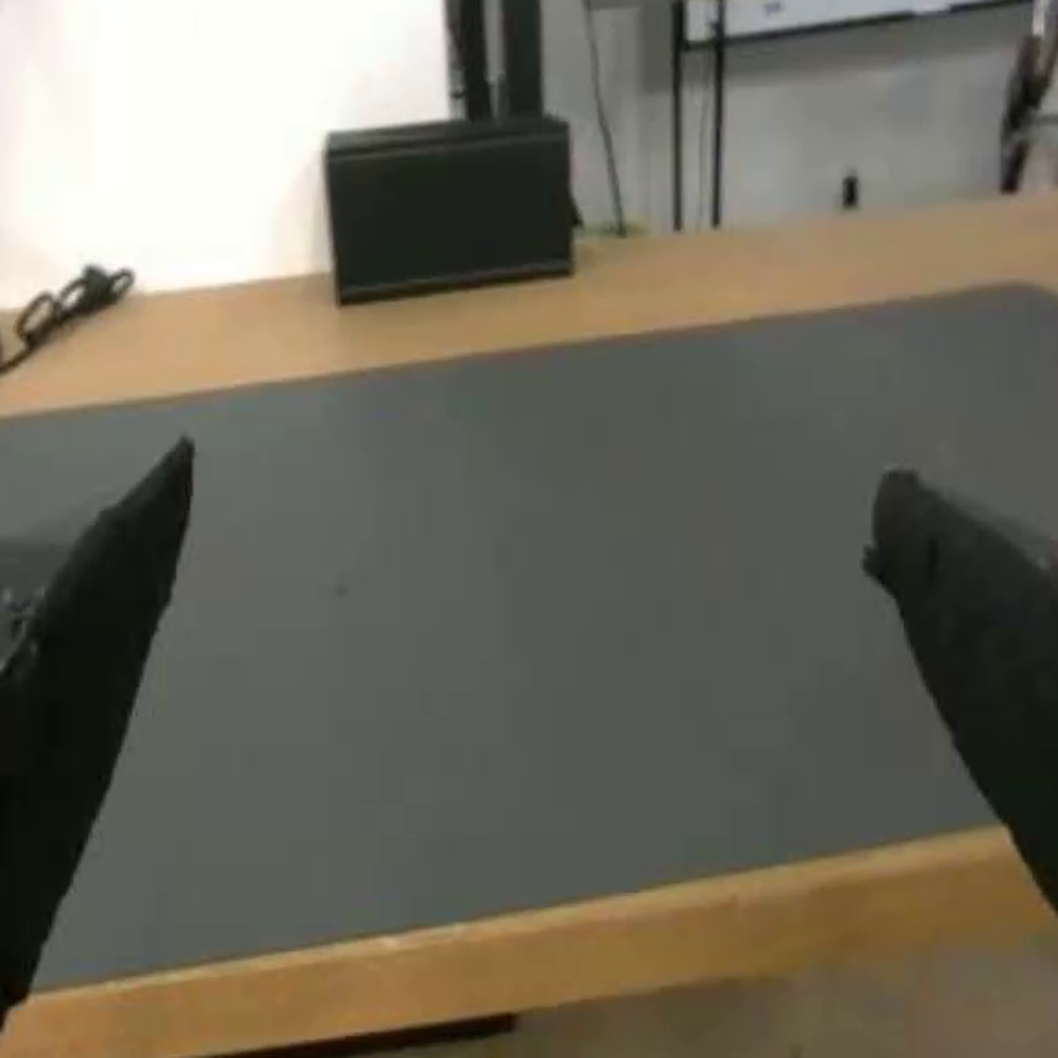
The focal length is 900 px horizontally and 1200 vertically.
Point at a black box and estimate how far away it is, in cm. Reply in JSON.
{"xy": [454, 204], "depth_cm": 71.9}
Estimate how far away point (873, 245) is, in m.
0.749
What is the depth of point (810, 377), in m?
0.526
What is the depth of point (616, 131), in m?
2.912
